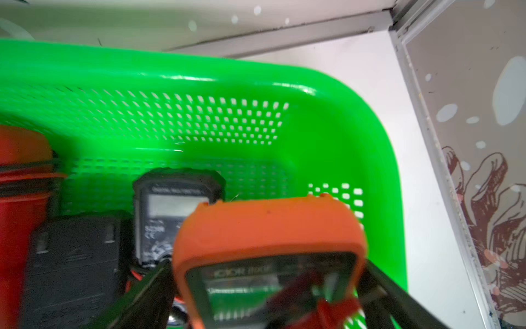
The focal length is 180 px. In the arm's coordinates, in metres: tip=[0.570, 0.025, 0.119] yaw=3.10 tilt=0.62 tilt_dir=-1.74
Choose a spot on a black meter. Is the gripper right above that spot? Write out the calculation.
Black meter: pixel (170, 191)
Going straight down, the gripper lands at: (255, 229)
Offset right in the picture ≈ -0.065 m
Offset up in the picture ≈ 0.036 m
Picture right, in the arm's axes = (cos(yaw), sin(yaw)) = (cos(3.10), sin(3.10)) = (-0.999, 0.042)
Picture up, in the arm's axes = (-sin(yaw), cos(yaw)) = (-0.042, -0.999)
Move = offset right · picture right + offset up · picture up = -0.065 · (-0.999, 0.042) + 0.036 · (-0.042, -0.999) = (0.063, -0.039) m
Target = tip + move = (0.570, 0.025) + (0.063, -0.039) = (0.633, -0.014) m
Length of the move = √(0.063² + (-0.039)²) = 0.074 m
Lined up (within 0.02 m)? 0.074 ≥ 0.02, so no
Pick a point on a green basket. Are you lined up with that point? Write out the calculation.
Green basket: pixel (130, 112)
Going straight down, the gripper lands at: (255, 229)
Offset right in the picture ≈ -0.099 m
Offset up in the picture ≈ 0.090 m
Picture right, in the arm's axes = (cos(yaw), sin(yaw)) = (cos(3.10), sin(3.10)) = (-0.999, 0.042)
Picture up, in the arm's axes = (-sin(yaw), cos(yaw)) = (-0.042, -0.999)
Move = offset right · picture right + offset up · picture up = -0.099 · (-0.999, 0.042) + 0.090 · (-0.042, -0.999) = (0.095, -0.094) m
Target = tip + move = (0.570, 0.025) + (0.095, -0.094) = (0.665, -0.069) m
Length of the move = √(0.095² + (-0.094)²) = 0.134 m
Lined up (within 0.02 m)? 0.134 ≥ 0.02, so no
